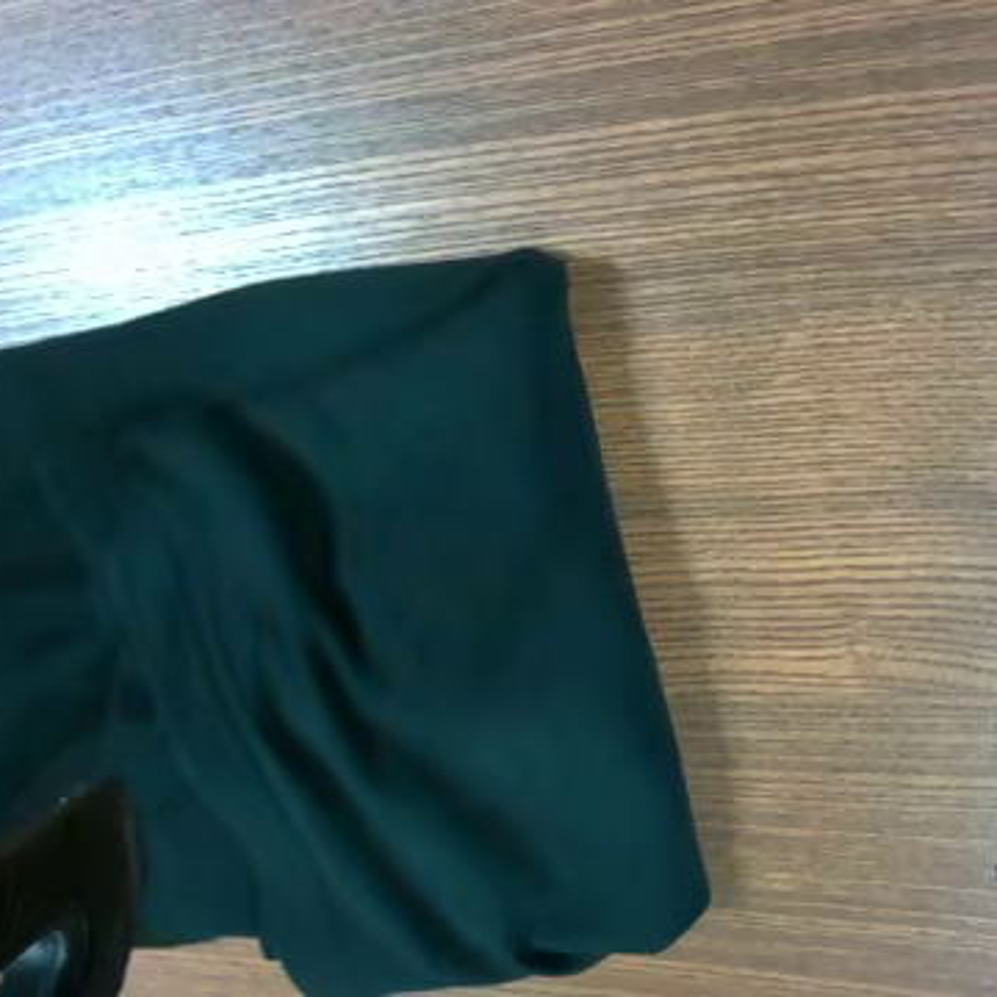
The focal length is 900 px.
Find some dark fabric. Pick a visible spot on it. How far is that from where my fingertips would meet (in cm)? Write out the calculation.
Where the fingertips would meet: pixel (589, 826), depth ≈ 9.5 cm
Dark fabric: pixel (192, 552), depth ≈ 25.9 cm
Ahead = object depth - fingertip depth = 25.9 - 9.5 = 16.4 cm
Right of the fingertips ≈ -11.5 cm
Down from the fingertips ≈ -1.9 cm
Distance = √(ahead² + right² + down²) = √(16.4² + (-11.5)² + (-1.9)²) = 20.1 cm
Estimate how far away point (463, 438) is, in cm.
23.9
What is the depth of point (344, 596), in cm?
25.2
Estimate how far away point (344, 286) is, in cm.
24.2
